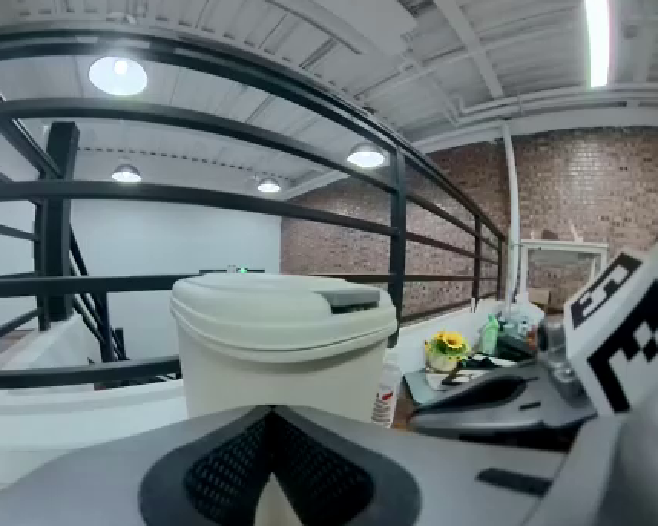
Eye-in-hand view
whats closer to the camera the spot at pixel (89, 195) or the spot at pixel (338, 192) Answer: The spot at pixel (89, 195)
What is the true 3D distance from the spot at pixel (463, 149) to the spot at pixel (410, 134)? Answer: 38.4 inches
Less than 16 inches between the lens and the spot at pixel (338, 378)? Answer: Yes
Find the depth of the spot at pixel (410, 134). Answer: 156.5 inches
Compute the depth of the spot at pixel (315, 355) in camera coordinates. Answer: 5.9 inches
What's nearer the camera in this picture, the spot at pixel (463, 149) or the spot at pixel (353, 170)? Answer: The spot at pixel (353, 170)
